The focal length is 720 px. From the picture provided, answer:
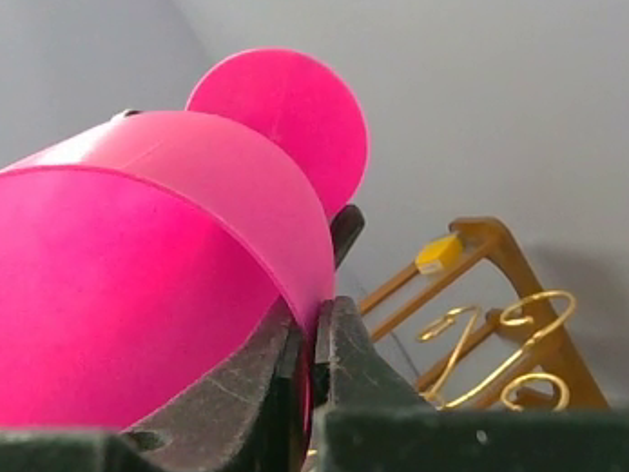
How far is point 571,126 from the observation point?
0.722 m

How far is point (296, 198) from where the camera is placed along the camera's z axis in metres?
0.147

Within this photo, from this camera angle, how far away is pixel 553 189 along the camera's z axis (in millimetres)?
782

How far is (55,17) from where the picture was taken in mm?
931

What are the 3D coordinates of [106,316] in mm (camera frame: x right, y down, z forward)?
(-50, 20, 175)

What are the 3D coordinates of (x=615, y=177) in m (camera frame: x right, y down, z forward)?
(0.311, -0.061, 0.722)

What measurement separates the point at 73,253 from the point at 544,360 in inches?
26.97

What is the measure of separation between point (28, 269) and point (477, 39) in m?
0.655

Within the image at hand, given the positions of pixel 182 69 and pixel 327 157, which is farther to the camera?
pixel 182 69

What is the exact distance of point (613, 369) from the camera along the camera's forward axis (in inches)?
34.71

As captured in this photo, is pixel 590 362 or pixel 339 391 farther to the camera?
pixel 590 362

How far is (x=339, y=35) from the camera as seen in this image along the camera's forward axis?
0.859m

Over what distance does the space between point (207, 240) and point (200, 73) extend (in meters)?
0.881

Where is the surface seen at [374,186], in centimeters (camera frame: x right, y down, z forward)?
(8.2, -6.9, 97.6)

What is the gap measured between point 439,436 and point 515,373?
0.763 m

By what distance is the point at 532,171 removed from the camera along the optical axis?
788mm

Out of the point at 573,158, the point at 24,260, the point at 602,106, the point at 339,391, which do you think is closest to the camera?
the point at 339,391

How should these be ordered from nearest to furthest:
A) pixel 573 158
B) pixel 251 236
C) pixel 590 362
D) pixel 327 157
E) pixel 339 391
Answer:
pixel 339 391, pixel 251 236, pixel 327 157, pixel 573 158, pixel 590 362

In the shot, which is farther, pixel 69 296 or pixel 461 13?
pixel 461 13

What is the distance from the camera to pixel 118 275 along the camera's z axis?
18.0cm

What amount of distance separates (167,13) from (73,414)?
93.9 centimetres

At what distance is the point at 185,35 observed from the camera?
1031mm

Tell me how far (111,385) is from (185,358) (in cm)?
1.9
